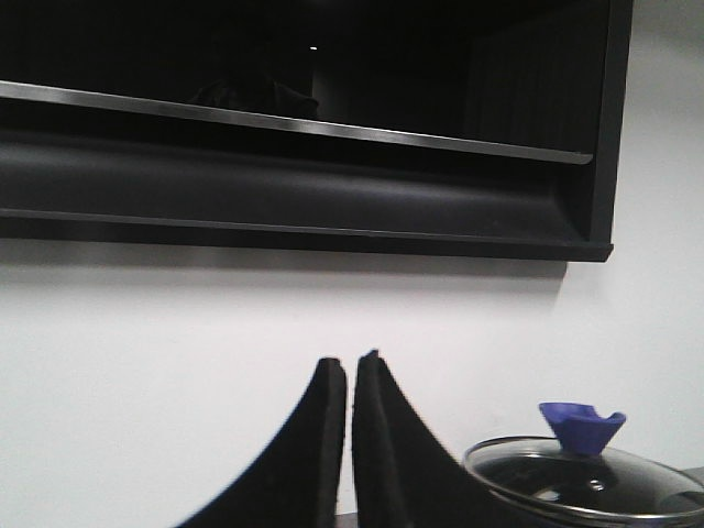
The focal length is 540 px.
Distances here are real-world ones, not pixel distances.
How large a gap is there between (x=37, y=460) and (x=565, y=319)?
63.9 centimetres

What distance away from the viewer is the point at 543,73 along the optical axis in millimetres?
650

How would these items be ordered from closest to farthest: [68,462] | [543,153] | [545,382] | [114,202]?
1. [114,202]
2. [68,462]
3. [543,153]
4. [545,382]

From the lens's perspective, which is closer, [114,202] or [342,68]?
[114,202]

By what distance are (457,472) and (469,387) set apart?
2.158ft

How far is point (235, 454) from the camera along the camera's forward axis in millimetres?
598

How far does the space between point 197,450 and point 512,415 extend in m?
0.394

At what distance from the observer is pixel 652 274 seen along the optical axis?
78.0cm

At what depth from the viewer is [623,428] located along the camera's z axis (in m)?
0.767

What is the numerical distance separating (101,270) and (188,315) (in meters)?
0.098

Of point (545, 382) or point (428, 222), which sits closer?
point (428, 222)

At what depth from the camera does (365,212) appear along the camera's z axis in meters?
0.585

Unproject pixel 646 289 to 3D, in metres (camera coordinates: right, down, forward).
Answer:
(0.416, 0.068, 0.777)

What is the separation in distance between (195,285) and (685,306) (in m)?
0.692

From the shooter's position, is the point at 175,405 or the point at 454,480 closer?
the point at 454,480

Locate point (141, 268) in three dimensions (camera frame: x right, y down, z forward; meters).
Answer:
(-0.220, 0.028, 0.566)

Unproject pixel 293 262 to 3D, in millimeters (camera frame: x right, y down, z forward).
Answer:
(-68, 24, 615)

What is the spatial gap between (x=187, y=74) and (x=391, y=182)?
0.237 m

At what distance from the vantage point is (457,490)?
0.203ft

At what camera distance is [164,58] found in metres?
0.528

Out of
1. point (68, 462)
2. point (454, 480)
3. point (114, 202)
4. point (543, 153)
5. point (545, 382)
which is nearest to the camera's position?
point (454, 480)

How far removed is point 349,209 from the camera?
579mm

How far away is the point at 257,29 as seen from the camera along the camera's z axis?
553mm
